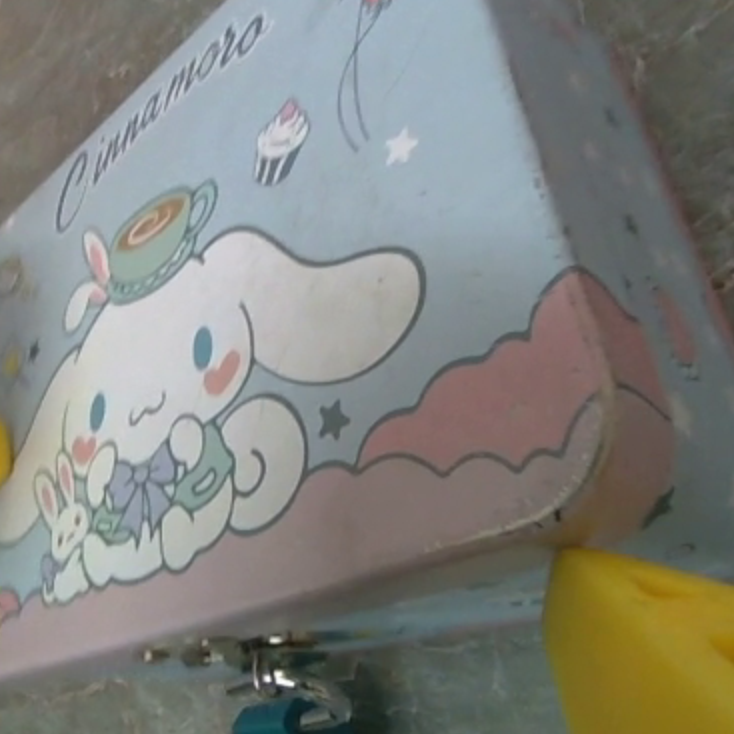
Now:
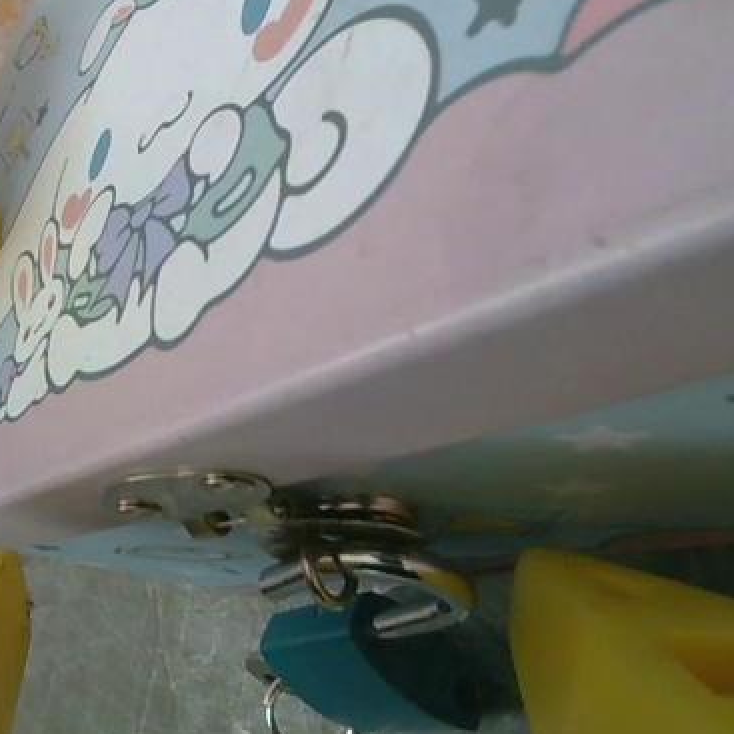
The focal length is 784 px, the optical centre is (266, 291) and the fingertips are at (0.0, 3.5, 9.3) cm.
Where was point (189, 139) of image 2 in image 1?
[167, 429]
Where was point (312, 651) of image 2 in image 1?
out of view
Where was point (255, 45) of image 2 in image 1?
[204, 379]
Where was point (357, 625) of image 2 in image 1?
[288, 720]
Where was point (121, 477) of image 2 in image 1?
[150, 645]
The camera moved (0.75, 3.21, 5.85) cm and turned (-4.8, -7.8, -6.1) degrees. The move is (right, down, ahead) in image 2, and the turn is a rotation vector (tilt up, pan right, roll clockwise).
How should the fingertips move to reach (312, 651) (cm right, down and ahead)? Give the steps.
Match in image 1: out of view, so can't triangulate
Estimated depth ≈ 9.9 cm
Right of the camera = (x - centre x) × depth / focal length = (312 - 266) × 9.9 / 784 = 0.6 cm
Down from the camera = (y - centre y) × depth / focal length = (651 - 291) × 9.9 / 784 = 4.5 cm
Offset = (right, down, depth) - fingertips = (0.6, 4.5, 9.9) - (0.0, 3.5, 9.3) = (0.6, 1.0, 0.6) cm
Is that point where the fingertips would close? maybe
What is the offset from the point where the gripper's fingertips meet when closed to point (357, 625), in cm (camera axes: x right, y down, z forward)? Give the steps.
Match in image 1: (288, 720)
Lens distortion: too large to triangulate
Estimated depth ≈ 9.7 cm
Right of the camera = (x - centre x) × depth / focal length = (357 - 266) × 9.7 / 784 = 1.1 cm
Down from the camera = (y - centre y) × depth / focal length = (625 - 291) × 9.7 / 784 = 4.1 cm
Offset = (right, down, depth) - fingertips = (1.1, 4.1, 9.7) - (0.0, 3.5, 9.3) = (1.1, 0.6, 0.4) cm
Is that point where the fingertips would close? yes
